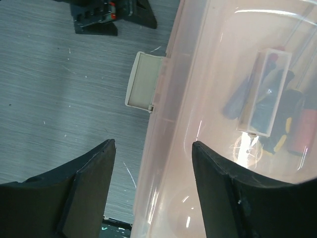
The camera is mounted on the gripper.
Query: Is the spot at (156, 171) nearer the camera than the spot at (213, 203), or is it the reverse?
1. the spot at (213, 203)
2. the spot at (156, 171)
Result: 1.
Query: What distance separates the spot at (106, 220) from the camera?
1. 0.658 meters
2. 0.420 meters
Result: 2.
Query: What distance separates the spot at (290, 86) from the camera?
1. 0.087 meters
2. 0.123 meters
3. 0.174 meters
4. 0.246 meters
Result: 4.
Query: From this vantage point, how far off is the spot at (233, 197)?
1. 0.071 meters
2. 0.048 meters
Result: 1.
